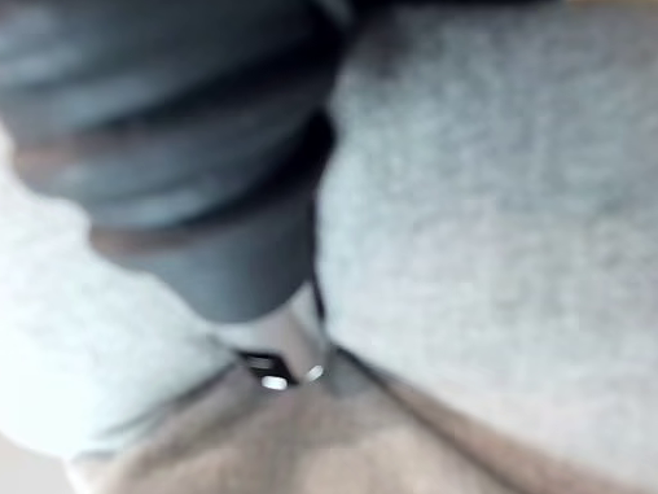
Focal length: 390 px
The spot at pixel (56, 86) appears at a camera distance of 43 mm.
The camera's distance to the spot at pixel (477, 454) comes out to 71 mm.
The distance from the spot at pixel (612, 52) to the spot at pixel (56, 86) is 72 mm.
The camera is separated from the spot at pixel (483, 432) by 71 mm.
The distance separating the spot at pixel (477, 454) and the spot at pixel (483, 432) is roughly 5 mm.
